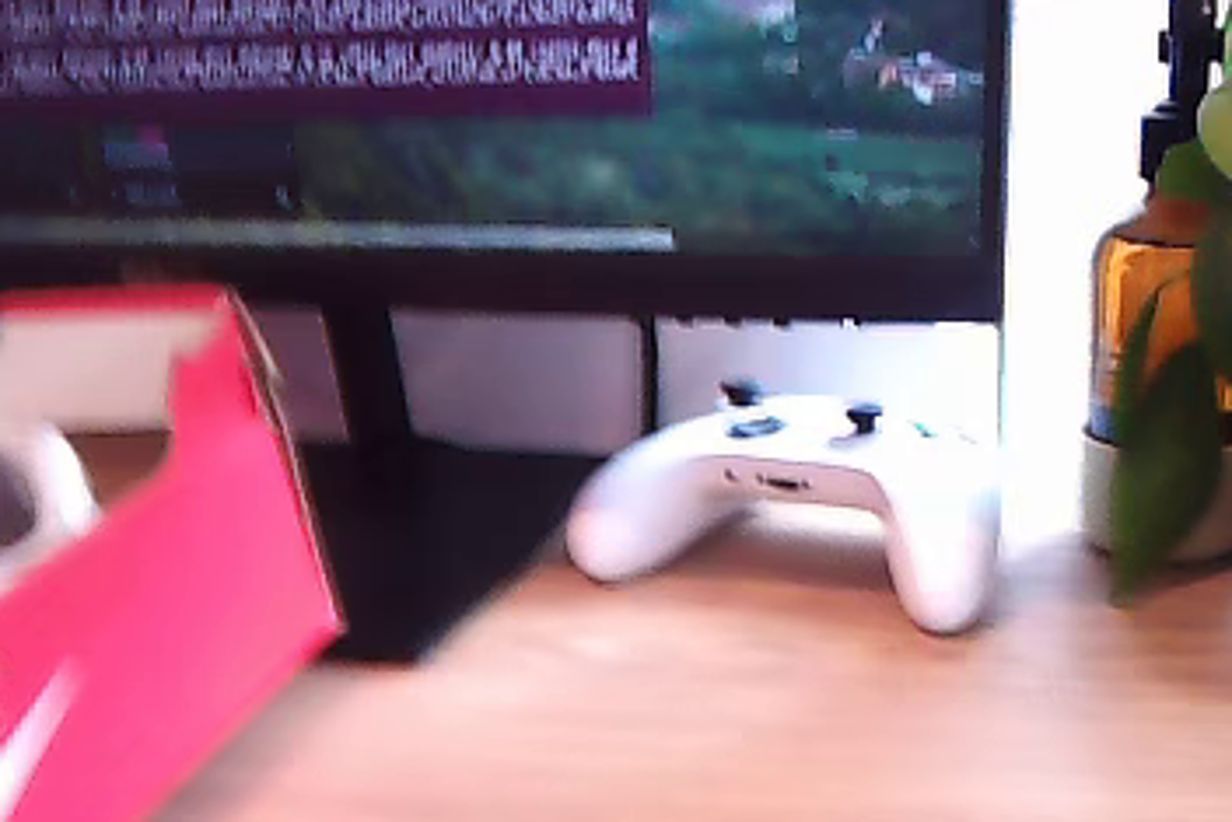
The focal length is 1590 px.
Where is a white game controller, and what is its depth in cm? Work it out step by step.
Location: (691, 473)
Edges: (600, 471), (995, 531)
Apparent size = √((995 - 600)² + (531 - 471)²) = 400 px
Real size ≈ 14.2 cm
Distance from the camera = focal length × real size / apparent size = 1590 × 14.2 / 400 = 56.4 cm
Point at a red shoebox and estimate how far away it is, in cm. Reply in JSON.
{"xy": [99, 680], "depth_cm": 40.6}
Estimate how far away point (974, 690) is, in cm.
47.6
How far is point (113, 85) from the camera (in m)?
0.498
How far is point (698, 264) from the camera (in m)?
0.460
